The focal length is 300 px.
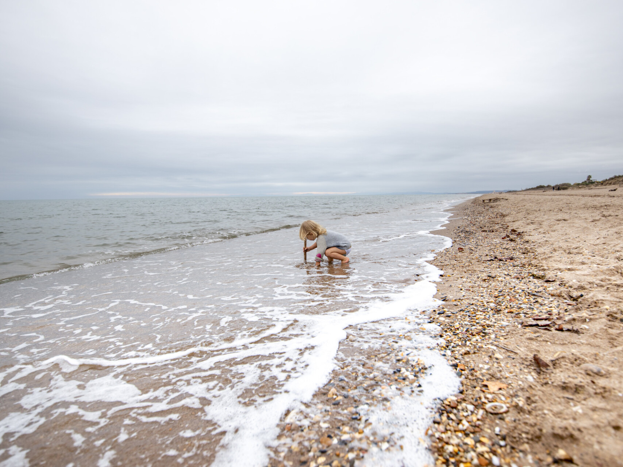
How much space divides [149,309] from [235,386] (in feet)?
10.9

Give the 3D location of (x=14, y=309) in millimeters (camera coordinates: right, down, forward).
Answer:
(-5642, 1458, 5969)

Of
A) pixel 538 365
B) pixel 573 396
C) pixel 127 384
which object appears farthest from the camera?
pixel 127 384

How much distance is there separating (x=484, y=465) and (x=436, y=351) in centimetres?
142

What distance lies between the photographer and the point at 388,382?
2.71 m

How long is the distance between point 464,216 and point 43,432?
21.1 metres

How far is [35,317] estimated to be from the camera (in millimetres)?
5477

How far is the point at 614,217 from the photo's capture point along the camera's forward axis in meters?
8.64

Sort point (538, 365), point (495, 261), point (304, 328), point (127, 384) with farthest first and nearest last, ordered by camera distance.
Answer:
point (495, 261) → point (304, 328) → point (127, 384) → point (538, 365)

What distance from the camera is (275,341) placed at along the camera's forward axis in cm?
389

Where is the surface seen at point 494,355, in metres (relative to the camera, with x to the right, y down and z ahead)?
(1.82, 1.22, 2.84)

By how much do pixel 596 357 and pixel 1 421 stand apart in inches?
209

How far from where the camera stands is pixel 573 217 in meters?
10.4

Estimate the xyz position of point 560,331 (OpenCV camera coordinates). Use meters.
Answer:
(2.74, 1.08, 3.10)

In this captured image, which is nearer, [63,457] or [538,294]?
[63,457]

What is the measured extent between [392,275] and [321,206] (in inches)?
1580

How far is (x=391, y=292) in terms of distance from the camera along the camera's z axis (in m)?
5.42

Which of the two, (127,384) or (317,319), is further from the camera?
(317,319)

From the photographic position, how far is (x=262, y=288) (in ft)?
20.7

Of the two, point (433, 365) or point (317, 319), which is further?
point (317, 319)

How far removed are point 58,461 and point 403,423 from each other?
8.45ft

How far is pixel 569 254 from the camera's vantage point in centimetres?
595

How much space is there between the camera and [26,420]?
2779 millimetres
